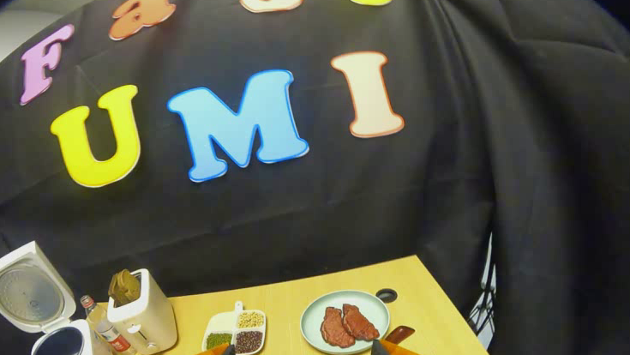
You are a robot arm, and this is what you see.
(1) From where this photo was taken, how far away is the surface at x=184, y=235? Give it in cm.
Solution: 73cm
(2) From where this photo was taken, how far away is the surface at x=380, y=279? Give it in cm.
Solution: 65cm
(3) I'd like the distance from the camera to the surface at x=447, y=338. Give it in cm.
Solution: 42cm
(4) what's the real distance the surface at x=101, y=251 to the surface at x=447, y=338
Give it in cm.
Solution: 101cm
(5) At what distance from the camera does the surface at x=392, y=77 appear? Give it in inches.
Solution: 30in
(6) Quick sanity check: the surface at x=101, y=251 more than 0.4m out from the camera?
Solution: Yes
